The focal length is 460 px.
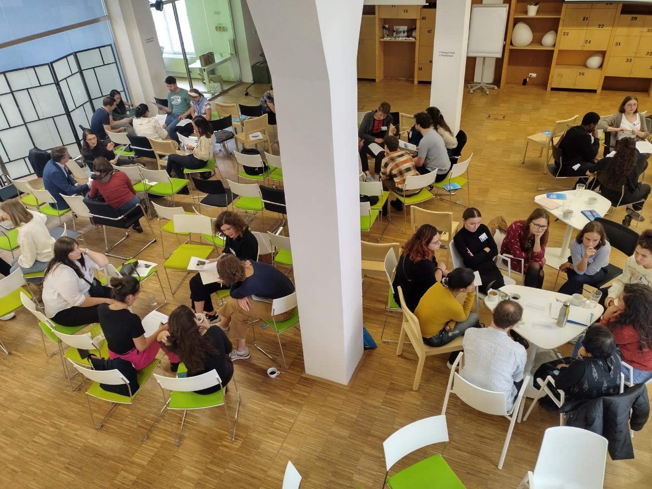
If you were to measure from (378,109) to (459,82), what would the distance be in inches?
65.0

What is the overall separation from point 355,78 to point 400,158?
3202mm

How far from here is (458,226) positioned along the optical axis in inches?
236

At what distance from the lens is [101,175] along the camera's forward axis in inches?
244

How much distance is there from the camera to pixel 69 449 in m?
4.07

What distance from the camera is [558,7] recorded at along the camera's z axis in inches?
418

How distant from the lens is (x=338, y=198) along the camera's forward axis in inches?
133

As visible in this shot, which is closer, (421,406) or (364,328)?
(421,406)

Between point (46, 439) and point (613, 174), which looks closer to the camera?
point (46, 439)

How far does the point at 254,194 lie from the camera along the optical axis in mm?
6395

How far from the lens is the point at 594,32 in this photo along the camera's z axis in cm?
1018

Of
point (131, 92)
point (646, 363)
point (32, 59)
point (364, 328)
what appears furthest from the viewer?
point (131, 92)

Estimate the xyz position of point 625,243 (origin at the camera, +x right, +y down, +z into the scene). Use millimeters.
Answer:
(3120, -9, 4801)

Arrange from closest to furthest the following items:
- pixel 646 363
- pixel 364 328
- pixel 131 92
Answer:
pixel 646 363 < pixel 364 328 < pixel 131 92

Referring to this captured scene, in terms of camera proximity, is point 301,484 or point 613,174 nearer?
point 301,484

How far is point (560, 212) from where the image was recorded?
5.24 m

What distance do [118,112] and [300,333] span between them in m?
6.58

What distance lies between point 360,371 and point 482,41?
356 inches

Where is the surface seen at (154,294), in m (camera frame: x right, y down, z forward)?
(-2.14, 0.63, 5.77)

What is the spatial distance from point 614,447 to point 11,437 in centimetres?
501

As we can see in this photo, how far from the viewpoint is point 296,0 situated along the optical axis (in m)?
2.52

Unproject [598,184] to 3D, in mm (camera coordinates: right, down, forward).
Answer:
(3970, -873, 6719)

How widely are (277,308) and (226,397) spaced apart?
3.44ft
